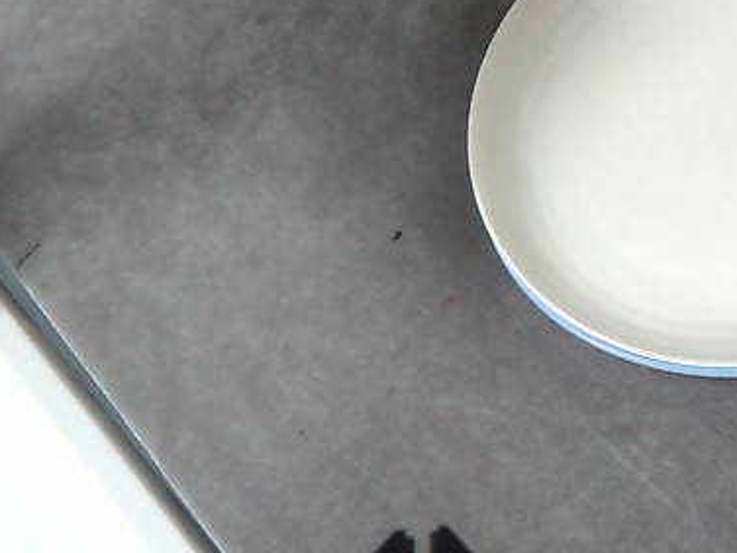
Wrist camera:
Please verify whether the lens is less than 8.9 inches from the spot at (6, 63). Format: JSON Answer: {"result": false}
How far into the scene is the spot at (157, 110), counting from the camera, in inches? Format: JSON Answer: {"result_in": 19.2}
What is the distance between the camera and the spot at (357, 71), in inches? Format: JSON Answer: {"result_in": 17.7}
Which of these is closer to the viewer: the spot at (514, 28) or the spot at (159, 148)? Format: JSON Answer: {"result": "spot at (514, 28)"}
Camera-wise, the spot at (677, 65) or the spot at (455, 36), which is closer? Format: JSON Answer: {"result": "spot at (677, 65)"}
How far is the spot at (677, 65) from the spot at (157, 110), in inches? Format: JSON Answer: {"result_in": 10.5}
